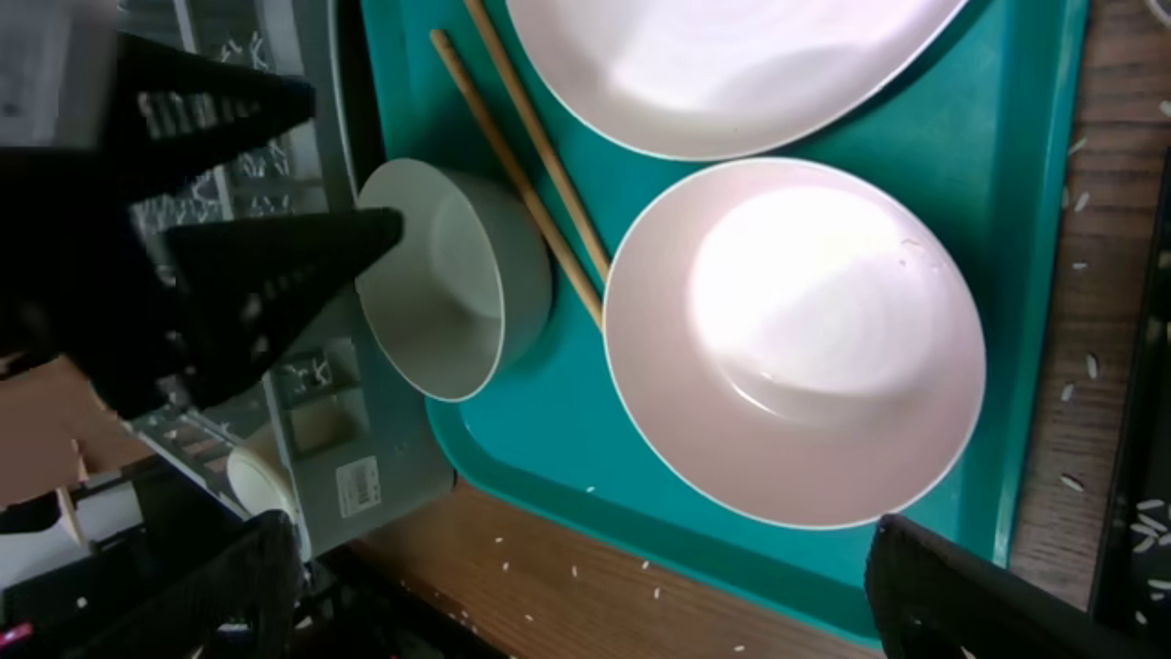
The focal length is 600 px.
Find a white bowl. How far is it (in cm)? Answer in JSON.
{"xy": [452, 291], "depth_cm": 34.4}
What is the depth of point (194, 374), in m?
0.18
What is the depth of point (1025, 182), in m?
0.16
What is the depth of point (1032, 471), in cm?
18.7
